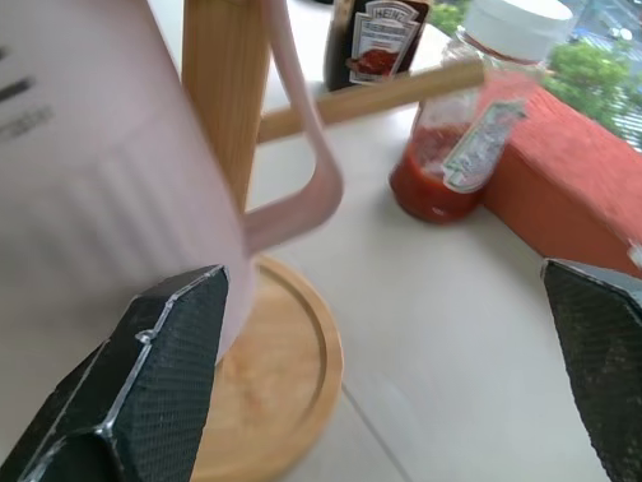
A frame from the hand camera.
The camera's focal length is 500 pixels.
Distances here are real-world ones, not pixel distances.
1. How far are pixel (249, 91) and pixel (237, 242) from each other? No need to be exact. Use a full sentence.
Pixel (237, 242) lies at a distance from pixel (249, 91) of about 4 centimetres.
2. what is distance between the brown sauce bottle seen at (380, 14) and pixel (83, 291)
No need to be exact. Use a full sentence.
The real-world distance between the brown sauce bottle seen at (380, 14) and pixel (83, 291) is approximately 35 centimetres.
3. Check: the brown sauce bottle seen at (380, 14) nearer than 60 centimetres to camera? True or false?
True.
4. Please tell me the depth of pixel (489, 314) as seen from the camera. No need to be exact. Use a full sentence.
Judging by eye, pixel (489, 314) is 30 centimetres from the camera.
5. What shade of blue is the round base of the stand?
It isn't blue; it's light wood
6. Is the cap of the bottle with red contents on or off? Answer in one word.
On
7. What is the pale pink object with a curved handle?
A mug
